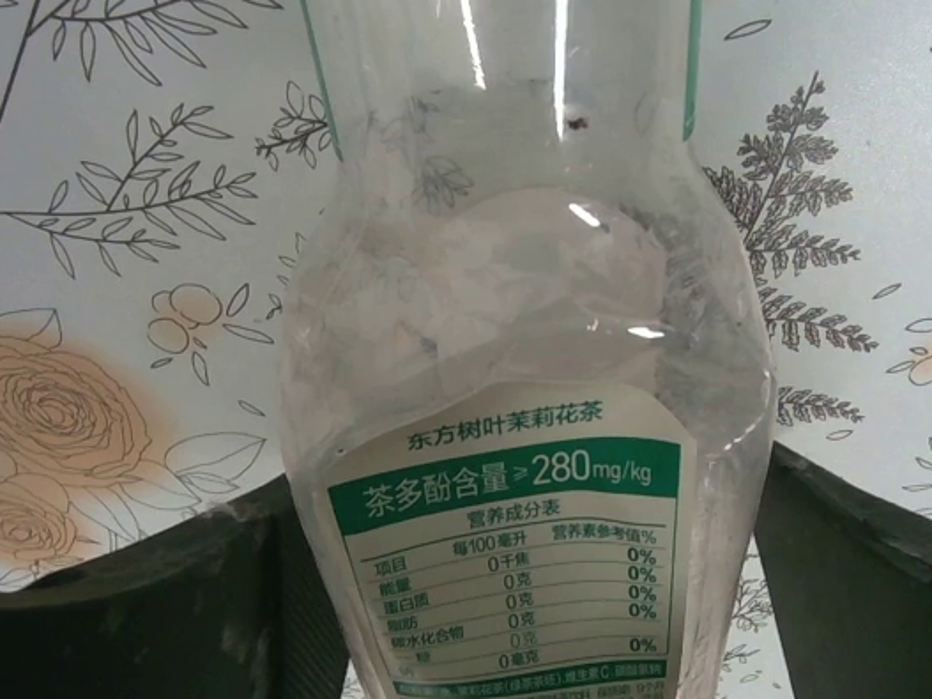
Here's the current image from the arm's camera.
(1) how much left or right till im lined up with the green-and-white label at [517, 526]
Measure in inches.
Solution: left: 0.2
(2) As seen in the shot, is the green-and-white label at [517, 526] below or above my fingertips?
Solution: below
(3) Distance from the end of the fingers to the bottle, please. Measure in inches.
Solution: 3.0
